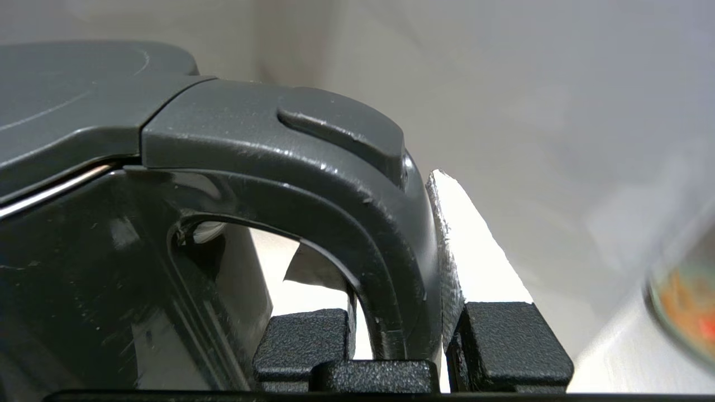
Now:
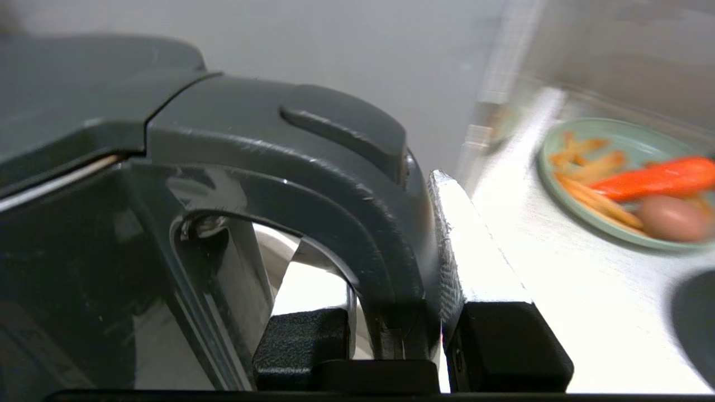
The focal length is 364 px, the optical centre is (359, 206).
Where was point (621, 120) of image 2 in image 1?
out of view
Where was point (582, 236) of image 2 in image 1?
[682, 357]
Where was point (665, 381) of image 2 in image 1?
out of view
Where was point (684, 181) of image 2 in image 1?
out of view
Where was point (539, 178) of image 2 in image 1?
[644, 301]
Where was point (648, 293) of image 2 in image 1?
out of view
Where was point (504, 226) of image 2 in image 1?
[613, 334]
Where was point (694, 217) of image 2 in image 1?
out of view
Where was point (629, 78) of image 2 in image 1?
out of view
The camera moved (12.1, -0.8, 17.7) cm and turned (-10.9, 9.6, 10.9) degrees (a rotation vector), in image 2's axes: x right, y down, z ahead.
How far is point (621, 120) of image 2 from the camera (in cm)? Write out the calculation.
Match in image 1: out of view, so can't triangulate
Depth ≈ 46.4 cm
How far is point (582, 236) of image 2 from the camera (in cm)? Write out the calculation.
Match in image 1: (682, 357)
Lens distortion: small
Without the rotation = (682, 357) rotated by (10.9, -9.6, -10.9) degrees = (589, 221)
Shift in y = 221 - 236 = -15 px
Pixels from centre = 221 - 206 = 15 px
Depth = (focal length × move down - pixels from centre × move ahead) / shift = (364 × (-0.8) - 15 × 17.7) / (-15) = (-291.2 - 265.5) / (-15) = -556.7 / (-15) = 37.1 cm
